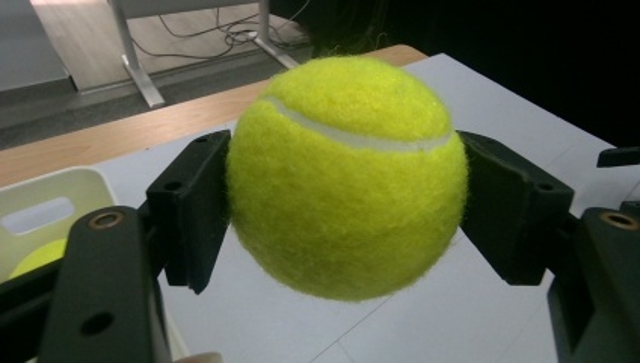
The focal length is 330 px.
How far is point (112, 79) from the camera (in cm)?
167.5
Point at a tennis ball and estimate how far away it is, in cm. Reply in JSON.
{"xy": [347, 161], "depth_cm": 7.5}
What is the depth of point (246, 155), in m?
0.087
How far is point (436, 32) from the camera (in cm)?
147.2
